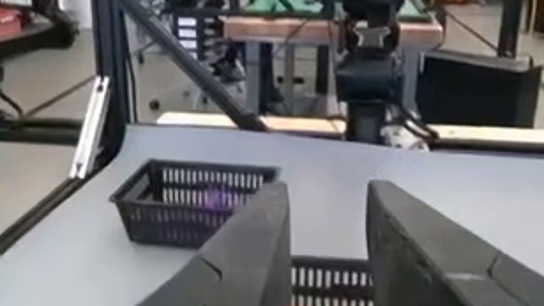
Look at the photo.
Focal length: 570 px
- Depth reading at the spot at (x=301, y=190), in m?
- ~0.67 metres
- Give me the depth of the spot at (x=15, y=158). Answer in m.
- ~2.93 metres
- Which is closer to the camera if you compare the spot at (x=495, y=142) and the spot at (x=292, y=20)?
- the spot at (x=495, y=142)
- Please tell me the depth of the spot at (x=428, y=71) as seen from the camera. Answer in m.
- ~2.61 metres
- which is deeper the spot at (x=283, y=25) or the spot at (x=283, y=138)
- the spot at (x=283, y=25)
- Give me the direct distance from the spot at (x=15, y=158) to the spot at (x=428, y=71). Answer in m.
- ~2.09 metres
